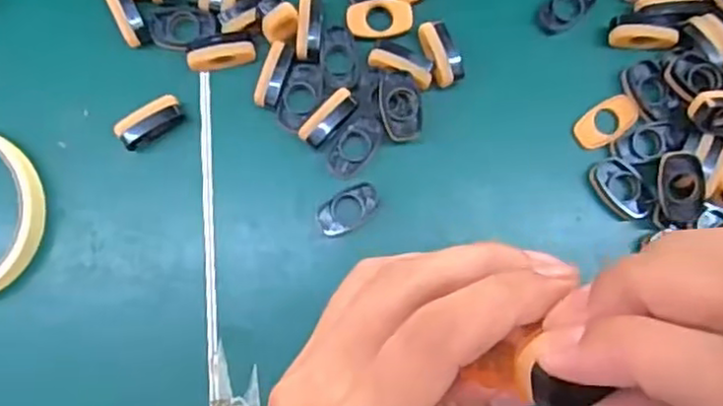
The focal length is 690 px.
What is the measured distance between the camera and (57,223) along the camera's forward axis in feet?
1.109

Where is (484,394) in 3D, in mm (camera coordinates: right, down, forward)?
(35, 54, 194)

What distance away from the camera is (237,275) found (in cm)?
33.8

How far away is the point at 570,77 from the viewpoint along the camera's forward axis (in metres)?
0.354

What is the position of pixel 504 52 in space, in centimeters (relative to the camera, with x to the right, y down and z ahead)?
(7.4, -7.7, 35.6)

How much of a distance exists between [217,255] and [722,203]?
249 mm

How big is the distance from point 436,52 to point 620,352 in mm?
221

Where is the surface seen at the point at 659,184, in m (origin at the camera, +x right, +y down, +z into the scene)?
(0.143, -0.009, 0.331)

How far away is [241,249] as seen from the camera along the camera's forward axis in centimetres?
34.0

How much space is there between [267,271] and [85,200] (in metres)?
0.096

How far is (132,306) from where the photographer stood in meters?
0.331

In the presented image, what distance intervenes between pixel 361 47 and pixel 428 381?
214 mm

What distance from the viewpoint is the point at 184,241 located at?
1.108 feet

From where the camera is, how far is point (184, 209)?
0.339 meters

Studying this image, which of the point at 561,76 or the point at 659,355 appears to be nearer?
the point at 659,355

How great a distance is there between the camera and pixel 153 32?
0.342 m

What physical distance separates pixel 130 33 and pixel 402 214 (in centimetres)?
16.1

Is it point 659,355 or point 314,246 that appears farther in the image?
point 314,246

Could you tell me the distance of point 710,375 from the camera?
0.439 ft

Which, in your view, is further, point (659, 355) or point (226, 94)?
point (226, 94)

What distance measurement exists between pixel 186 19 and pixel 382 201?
0.134 metres
